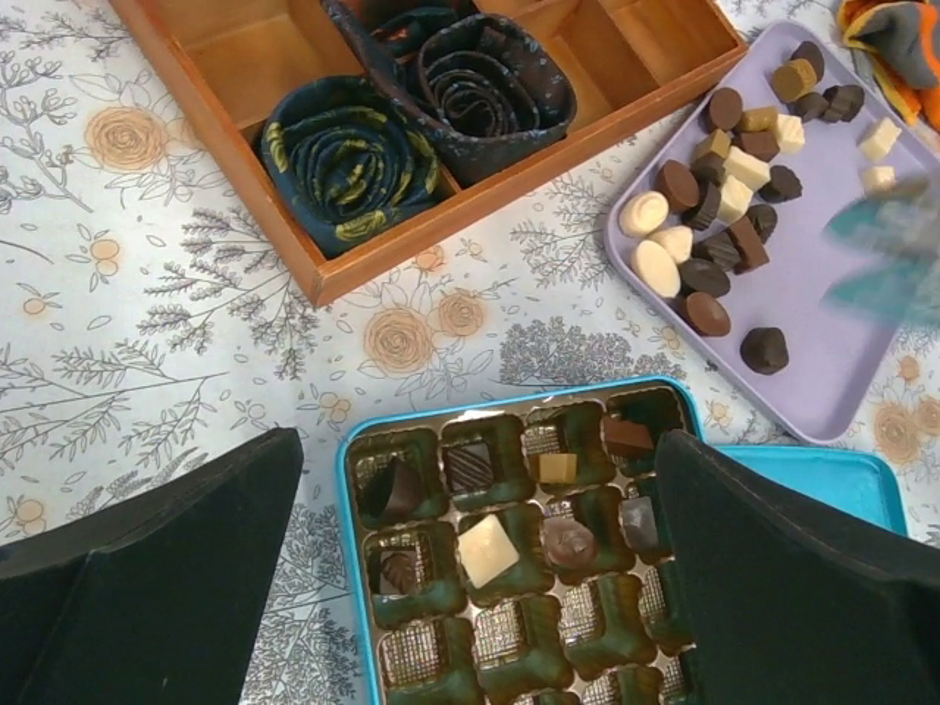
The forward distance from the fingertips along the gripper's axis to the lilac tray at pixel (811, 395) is 0.178 m.
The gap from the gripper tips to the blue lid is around 0.375 m.
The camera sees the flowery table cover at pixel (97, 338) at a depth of 0.308 m.
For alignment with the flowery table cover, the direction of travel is left.
